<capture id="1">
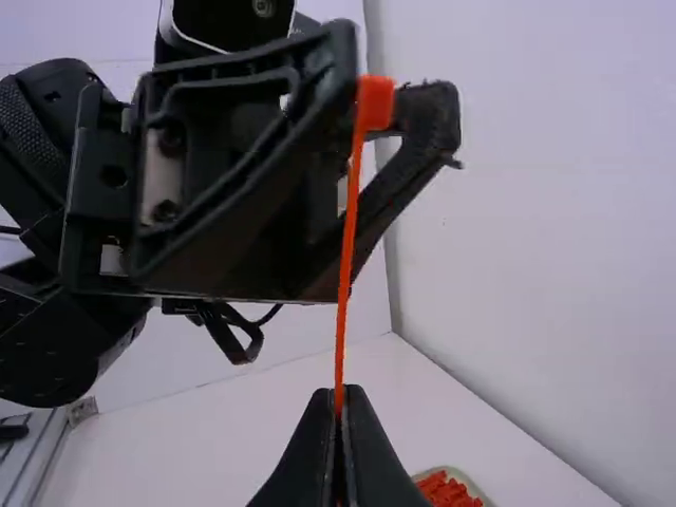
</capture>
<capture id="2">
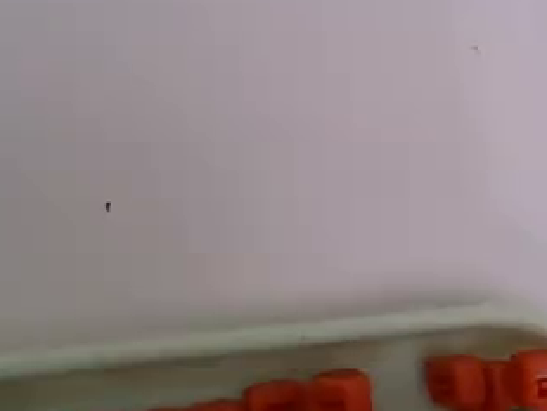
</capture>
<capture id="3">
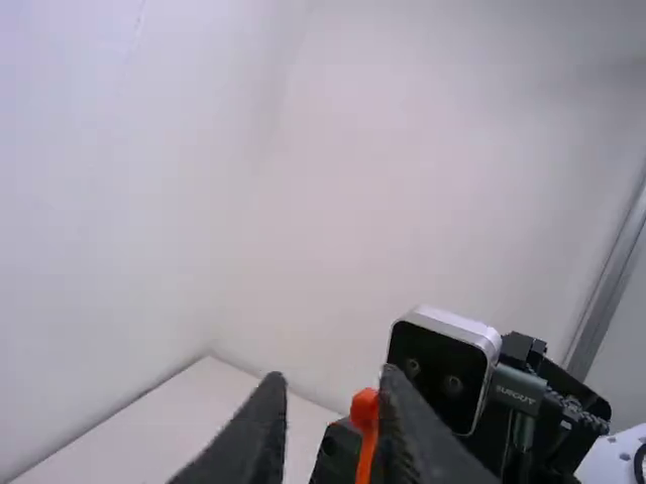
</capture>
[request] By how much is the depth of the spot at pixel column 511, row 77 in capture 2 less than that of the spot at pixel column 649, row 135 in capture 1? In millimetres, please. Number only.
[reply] 271
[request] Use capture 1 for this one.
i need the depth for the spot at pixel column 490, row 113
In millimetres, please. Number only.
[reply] 595
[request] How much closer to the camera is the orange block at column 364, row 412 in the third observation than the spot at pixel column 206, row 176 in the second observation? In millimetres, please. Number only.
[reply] 22
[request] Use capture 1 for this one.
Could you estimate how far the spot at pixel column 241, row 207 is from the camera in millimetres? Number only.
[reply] 91
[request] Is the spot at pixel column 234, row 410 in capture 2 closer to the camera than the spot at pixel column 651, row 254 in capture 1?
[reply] yes
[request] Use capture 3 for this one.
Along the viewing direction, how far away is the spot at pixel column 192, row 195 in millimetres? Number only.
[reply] 727
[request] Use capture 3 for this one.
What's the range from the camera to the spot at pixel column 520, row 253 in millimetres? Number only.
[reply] 854
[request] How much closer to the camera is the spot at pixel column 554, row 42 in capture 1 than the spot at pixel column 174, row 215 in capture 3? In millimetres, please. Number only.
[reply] 208
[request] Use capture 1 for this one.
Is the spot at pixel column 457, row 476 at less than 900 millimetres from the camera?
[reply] yes
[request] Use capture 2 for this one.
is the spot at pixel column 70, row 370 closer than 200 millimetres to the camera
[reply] yes
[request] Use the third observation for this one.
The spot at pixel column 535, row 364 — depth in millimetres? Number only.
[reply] 176
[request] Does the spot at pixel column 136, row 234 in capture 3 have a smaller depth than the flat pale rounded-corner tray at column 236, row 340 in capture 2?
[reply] no
